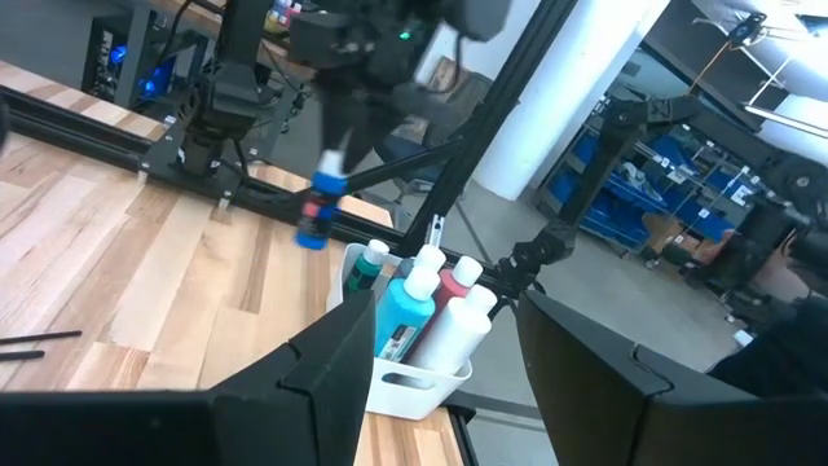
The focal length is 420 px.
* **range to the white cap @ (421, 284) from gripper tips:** 10.7in.
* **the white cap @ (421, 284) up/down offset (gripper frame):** 4.5in down.
